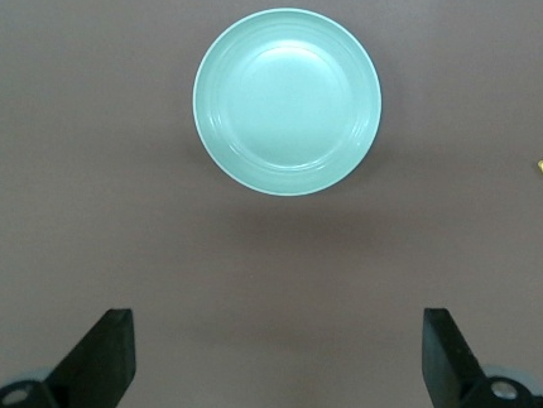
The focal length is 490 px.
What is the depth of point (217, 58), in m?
0.513
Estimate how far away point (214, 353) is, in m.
0.590
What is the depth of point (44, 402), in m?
0.102
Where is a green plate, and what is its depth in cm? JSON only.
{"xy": [287, 102], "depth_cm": 53.3}
